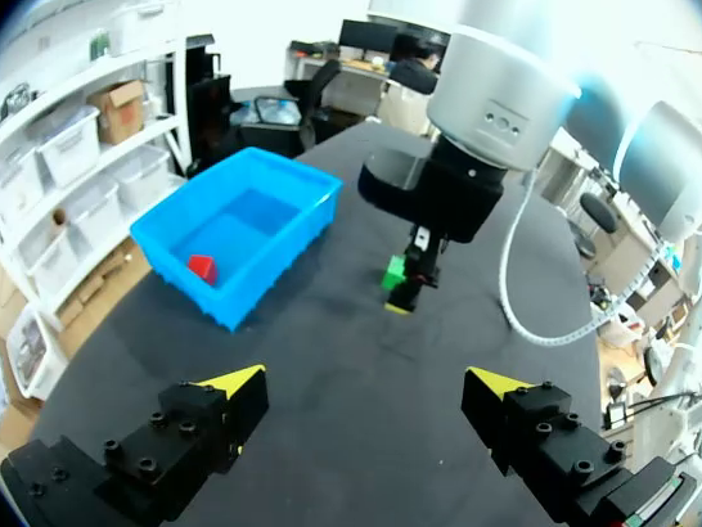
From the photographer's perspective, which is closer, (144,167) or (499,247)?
(499,247)

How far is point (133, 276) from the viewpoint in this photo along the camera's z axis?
102.5 cm

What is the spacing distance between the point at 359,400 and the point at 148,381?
0.215 metres

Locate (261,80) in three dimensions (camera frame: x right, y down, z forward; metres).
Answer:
(-0.816, -1.632, 1.925)

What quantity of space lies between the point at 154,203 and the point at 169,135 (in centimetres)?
38.6

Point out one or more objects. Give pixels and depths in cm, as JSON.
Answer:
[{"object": "red cube", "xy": [202, 267], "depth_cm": 26.1}, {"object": "blue box", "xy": [228, 293], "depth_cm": 21.1}]

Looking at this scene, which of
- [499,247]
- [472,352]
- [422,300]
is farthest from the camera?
[499,247]

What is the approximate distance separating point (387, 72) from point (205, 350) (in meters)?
2.636

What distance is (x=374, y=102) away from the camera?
2642 millimetres

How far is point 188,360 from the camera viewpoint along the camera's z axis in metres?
0.223

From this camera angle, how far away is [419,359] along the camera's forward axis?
0.900 feet

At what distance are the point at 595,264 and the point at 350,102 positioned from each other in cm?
293.5

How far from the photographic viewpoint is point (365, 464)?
0.623 feet

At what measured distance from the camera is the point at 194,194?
0.310 metres

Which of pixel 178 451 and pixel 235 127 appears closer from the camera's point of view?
pixel 178 451

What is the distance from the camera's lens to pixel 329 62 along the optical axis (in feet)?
3.678

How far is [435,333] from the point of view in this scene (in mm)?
300

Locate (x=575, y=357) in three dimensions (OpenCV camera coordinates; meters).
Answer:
(0.356, 0.149, 0.303)
